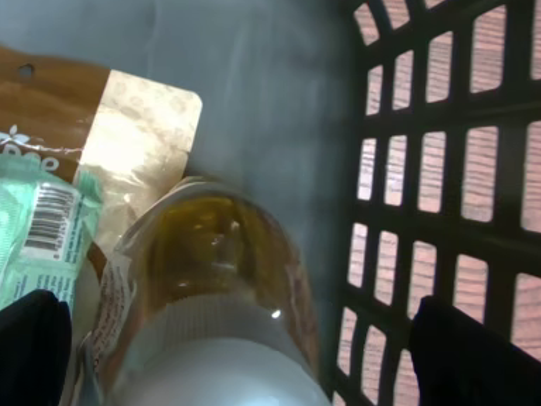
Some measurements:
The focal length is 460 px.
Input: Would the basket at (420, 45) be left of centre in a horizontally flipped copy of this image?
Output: yes
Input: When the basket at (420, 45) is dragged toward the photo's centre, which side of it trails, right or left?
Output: right
